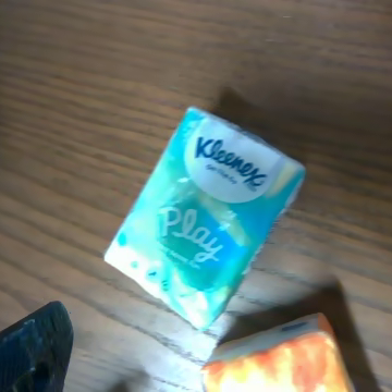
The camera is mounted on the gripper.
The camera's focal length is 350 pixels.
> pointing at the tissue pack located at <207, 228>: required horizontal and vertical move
Move 13 millimeters left and 5 millimeters up to align with the tissue pack located at <207, 228>.
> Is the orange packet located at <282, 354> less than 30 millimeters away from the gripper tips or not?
no
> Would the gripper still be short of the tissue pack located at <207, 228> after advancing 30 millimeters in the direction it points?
yes
